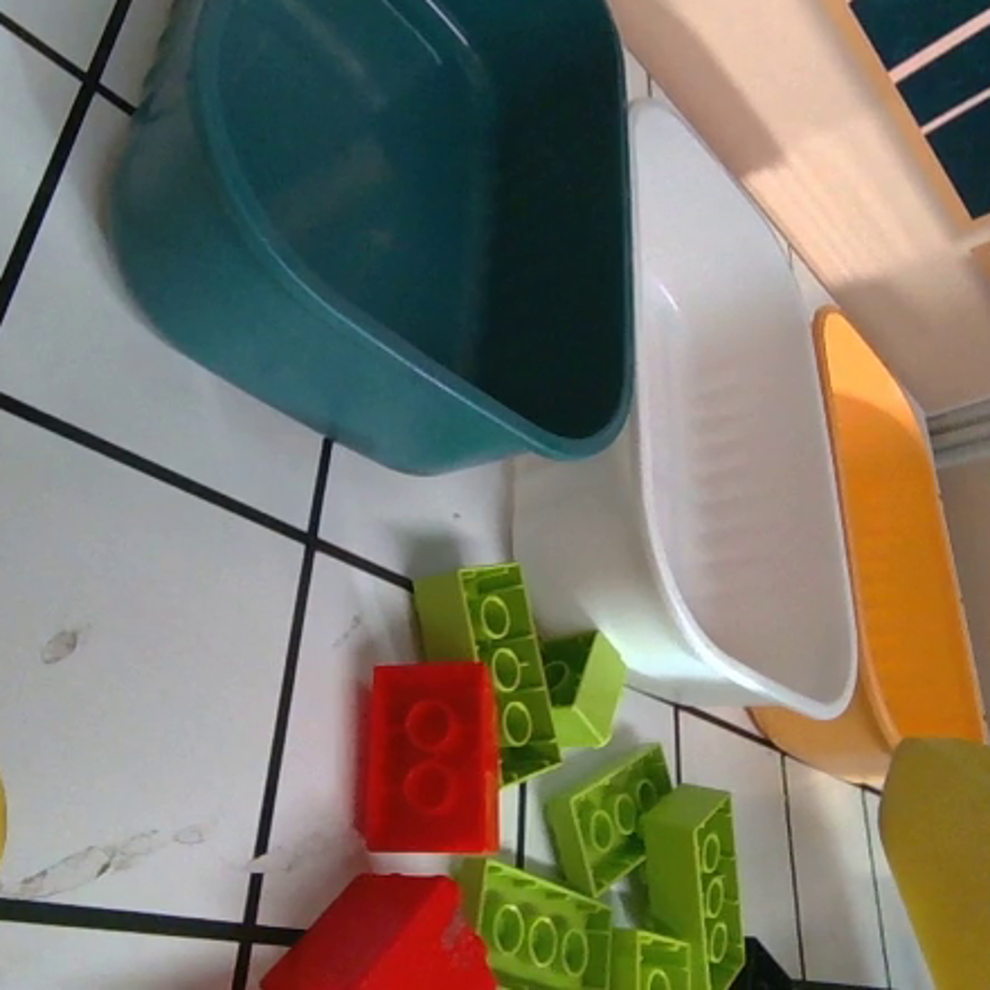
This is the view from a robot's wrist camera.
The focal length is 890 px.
Q: What planar nudge makes the fingers point straight at the dark teal plastic tray @ [372, 201]?
A: left: 22 mm and up: 13 mm
Q: Robot self-check: advance 100 mm in gripper direction; still short of the dark teal plastic tray @ [372, 201]?
A: yes
